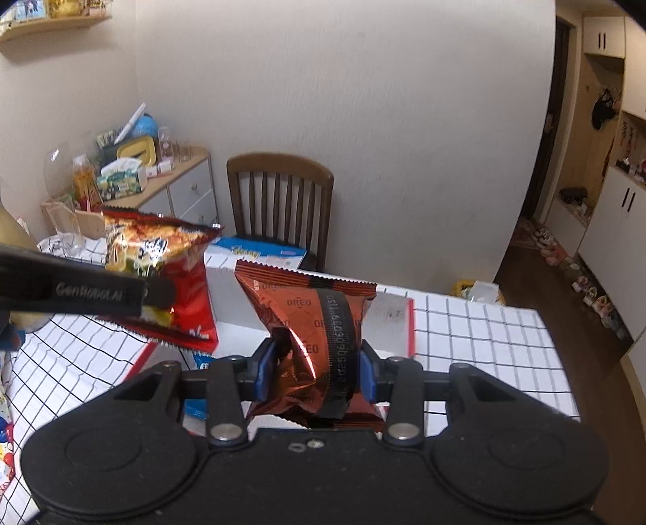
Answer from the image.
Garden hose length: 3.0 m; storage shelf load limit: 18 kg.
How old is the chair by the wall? Can't tell from the photo.
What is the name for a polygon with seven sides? A polygon with seven sides is called a heptagon.
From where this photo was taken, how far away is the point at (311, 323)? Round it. approximately 12cm
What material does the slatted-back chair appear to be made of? Wood, apparently.
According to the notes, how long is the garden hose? The garden hose is 3.0 m long.
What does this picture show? A black gripper holds a shiny reddish-brown packet above a table with a white grid-patterned cover, with another packet, an open box, a wooden chair and a hallway with shoes also in view.
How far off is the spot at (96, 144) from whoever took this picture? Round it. approximately 78cm
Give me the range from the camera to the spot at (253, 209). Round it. approximately 121cm
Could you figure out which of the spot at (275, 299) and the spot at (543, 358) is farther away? the spot at (543, 358)
